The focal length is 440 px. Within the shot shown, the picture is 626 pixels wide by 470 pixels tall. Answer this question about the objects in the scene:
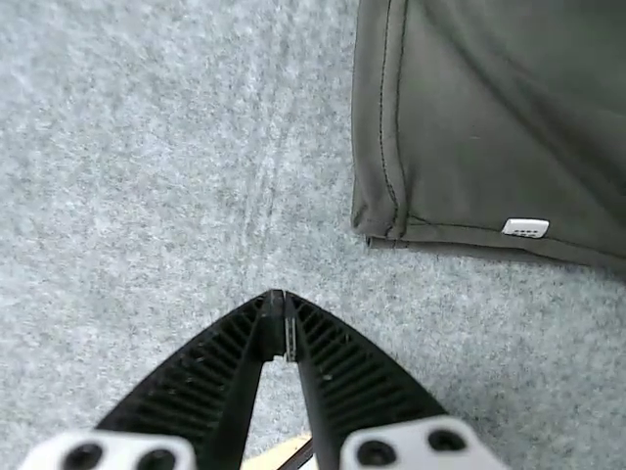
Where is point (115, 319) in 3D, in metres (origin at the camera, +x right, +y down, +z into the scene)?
(-0.091, 0.043, 0.218)

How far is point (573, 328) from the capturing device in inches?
8.15

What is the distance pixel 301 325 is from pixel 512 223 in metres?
0.13

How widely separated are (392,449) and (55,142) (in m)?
0.19

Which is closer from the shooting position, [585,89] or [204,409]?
[204,409]

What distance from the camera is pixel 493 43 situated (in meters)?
0.18

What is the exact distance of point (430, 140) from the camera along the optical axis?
19.1 centimetres

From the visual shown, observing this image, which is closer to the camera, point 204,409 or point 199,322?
point 204,409

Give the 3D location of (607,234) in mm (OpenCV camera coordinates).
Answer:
(134, 2, 196)

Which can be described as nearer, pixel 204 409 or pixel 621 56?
pixel 204 409

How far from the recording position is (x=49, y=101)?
0.20m

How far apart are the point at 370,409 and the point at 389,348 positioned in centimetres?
13.3

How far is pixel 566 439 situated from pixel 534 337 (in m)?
0.06

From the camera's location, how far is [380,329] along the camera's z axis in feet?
0.69

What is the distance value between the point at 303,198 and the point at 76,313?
0.13 m

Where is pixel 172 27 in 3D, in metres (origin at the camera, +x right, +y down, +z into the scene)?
(-0.054, -0.084, 0.186)

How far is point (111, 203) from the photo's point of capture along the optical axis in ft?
0.67

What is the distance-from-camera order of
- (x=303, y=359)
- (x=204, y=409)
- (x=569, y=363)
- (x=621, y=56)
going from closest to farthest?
(x=204, y=409)
(x=303, y=359)
(x=621, y=56)
(x=569, y=363)

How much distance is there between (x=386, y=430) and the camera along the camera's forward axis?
76mm

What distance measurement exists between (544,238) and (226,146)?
0.15 meters

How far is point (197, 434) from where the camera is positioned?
7.9cm

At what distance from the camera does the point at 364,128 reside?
0.19 metres

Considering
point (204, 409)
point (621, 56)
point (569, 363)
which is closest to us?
point (204, 409)
